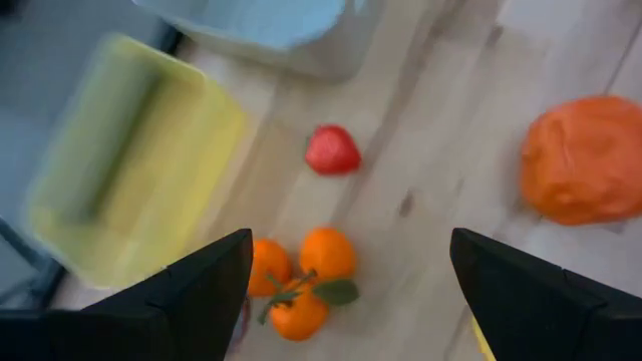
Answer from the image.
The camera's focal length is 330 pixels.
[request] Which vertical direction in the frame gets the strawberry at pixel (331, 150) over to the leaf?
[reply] Down.
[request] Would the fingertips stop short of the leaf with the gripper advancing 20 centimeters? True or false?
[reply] False.
